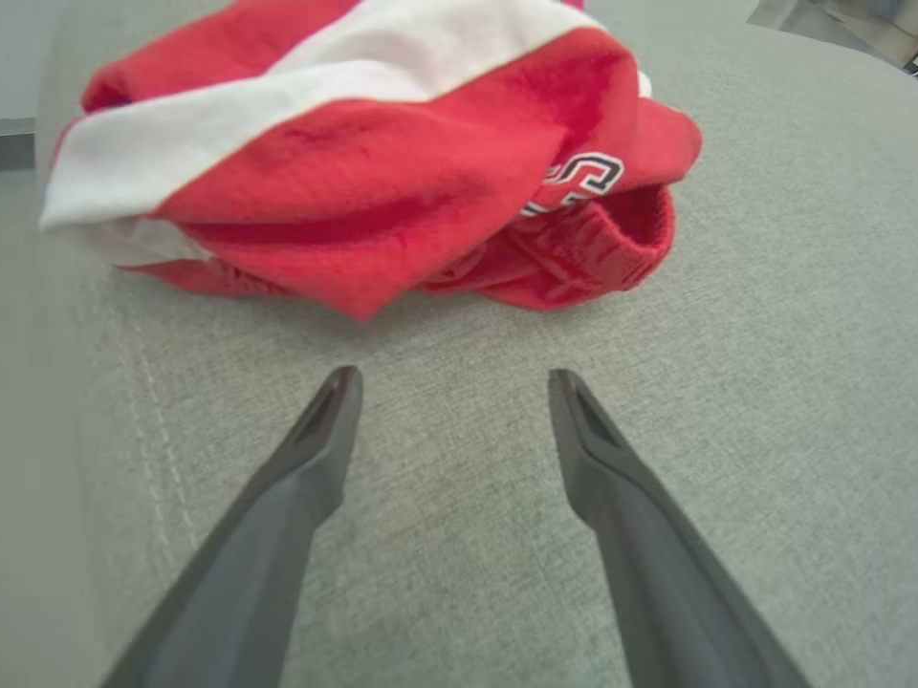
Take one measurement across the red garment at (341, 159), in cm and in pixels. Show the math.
Real size ≈ 17.0 cm
Opposite edges: (56, 159), (694, 159)
Apparent size = 694 - 56 = 638 px
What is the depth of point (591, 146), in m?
0.116
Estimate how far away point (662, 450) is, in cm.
14.0
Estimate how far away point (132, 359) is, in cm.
15.4
